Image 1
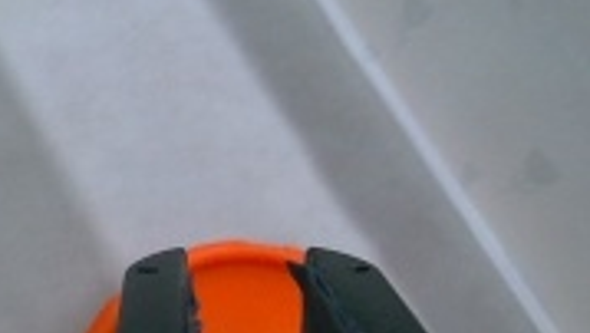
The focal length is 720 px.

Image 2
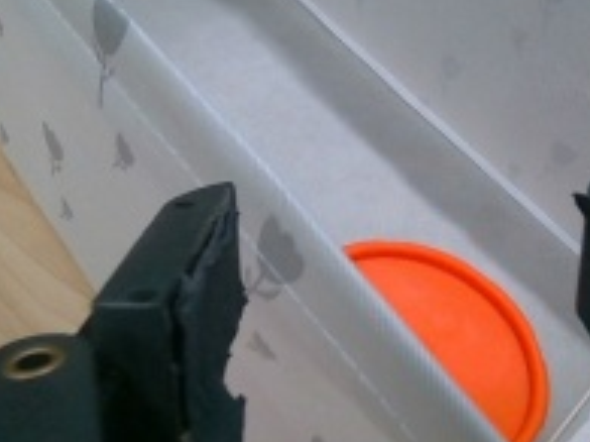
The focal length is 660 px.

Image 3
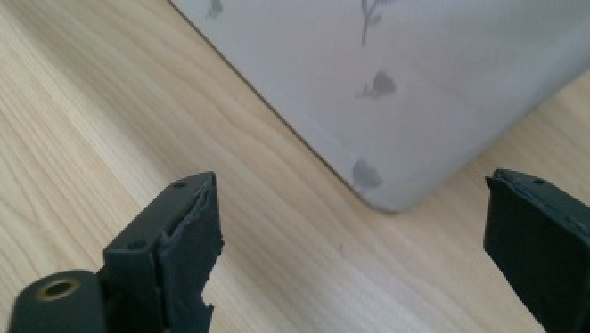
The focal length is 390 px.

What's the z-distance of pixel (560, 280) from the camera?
The camera is 6.9 centimetres from pixel (560, 280).
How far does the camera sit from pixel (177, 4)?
Roughly 25.6 centimetres from the viewpoint.
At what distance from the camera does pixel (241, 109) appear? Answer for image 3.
It's about 23.9 centimetres away.
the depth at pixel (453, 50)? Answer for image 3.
Close to 13.9 centimetres.
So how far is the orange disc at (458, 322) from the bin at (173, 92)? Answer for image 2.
They're about 23.1 centimetres apart.
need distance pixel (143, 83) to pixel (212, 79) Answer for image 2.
Just about 27.6 centimetres.
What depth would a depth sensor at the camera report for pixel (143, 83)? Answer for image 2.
Approximately 20.5 centimetres.
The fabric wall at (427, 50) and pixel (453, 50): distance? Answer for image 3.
The distance is about 1.0 centimetres.
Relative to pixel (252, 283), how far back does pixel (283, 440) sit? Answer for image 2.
I'd say 3.7 centimetres.
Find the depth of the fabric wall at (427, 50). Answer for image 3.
14.6 centimetres, roughly.
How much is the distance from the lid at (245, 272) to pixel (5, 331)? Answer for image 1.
Estimated: 11.2 centimetres.
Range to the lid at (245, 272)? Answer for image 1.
About 33.4 centimetres.
